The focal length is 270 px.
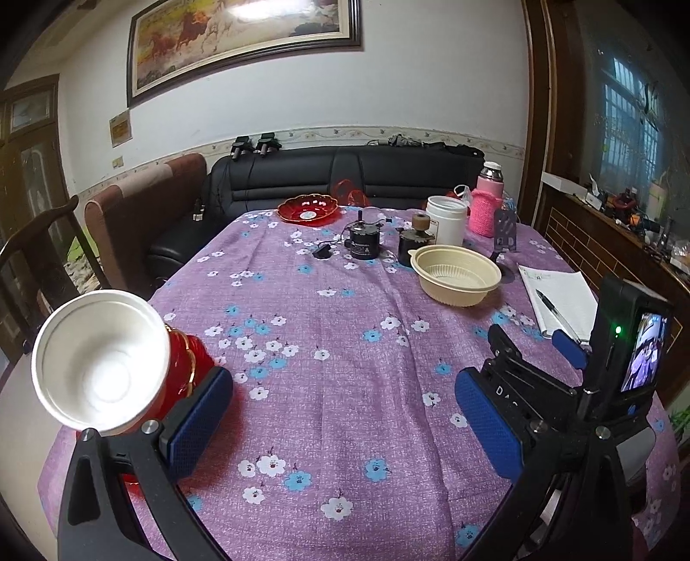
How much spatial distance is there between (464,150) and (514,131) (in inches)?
20.23

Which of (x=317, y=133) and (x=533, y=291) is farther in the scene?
(x=317, y=133)

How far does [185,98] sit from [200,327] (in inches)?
78.11

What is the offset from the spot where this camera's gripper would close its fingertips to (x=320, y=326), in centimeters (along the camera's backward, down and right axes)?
(-22.5, 1.3, -3.2)

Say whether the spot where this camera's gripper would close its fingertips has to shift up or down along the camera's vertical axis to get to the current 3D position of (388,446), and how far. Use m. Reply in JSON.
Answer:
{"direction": "down", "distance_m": 0.112}

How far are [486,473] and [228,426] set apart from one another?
26.0 cm

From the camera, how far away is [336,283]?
17.15 inches

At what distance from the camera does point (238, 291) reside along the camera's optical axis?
16.44 inches

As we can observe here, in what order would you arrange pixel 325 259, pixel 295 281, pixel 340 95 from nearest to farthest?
pixel 295 281 → pixel 325 259 → pixel 340 95

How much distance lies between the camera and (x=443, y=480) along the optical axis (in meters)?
0.181

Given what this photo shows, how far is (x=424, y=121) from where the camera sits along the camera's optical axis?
1.409 metres

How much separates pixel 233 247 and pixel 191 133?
1653 mm

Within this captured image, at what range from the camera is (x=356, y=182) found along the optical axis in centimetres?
141.0

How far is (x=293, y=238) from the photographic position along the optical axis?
0.582 meters

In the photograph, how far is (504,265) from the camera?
0.477 metres

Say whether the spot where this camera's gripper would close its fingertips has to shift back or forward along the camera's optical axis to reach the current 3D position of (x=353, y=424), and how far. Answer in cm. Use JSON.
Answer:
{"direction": "forward", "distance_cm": 10.9}

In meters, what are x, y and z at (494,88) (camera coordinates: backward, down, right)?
(-1.182, -1.376, 1.022)

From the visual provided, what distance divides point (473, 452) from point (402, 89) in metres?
1.817

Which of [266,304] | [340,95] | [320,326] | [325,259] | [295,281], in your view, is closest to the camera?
[320,326]

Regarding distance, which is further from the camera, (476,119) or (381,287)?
(476,119)

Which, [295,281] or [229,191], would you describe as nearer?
[295,281]

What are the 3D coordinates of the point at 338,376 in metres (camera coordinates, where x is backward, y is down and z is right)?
(-0.288, 0.097, -0.007)

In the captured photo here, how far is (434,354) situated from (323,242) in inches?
13.83

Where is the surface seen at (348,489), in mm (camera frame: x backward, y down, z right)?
(-182, 171, 4)

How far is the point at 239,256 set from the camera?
516 mm

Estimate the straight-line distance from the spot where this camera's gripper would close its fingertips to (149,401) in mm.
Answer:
154

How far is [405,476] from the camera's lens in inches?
7.42
